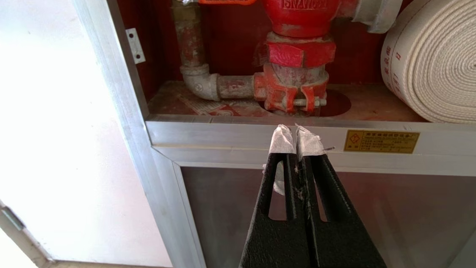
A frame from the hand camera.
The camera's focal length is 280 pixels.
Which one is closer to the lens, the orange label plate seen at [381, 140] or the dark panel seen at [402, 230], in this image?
It looks like the orange label plate is nearer.
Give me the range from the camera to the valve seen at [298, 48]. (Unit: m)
I'd say 0.34 m.
